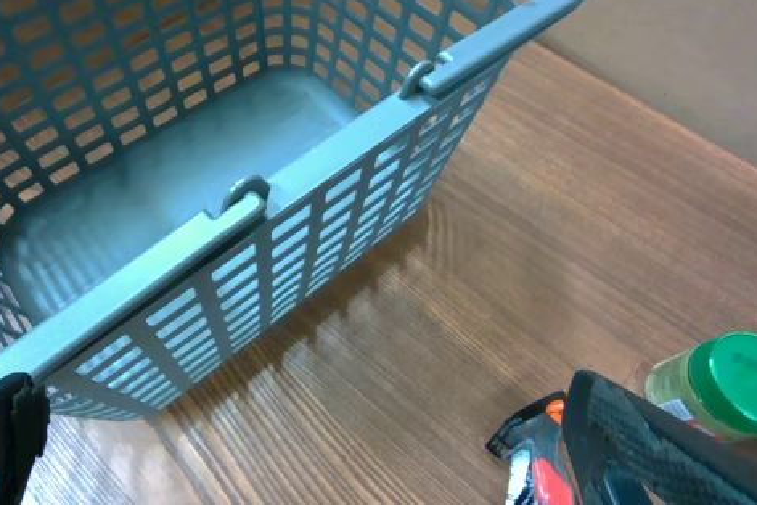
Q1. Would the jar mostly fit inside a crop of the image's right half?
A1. yes

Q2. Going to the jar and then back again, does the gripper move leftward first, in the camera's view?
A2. no

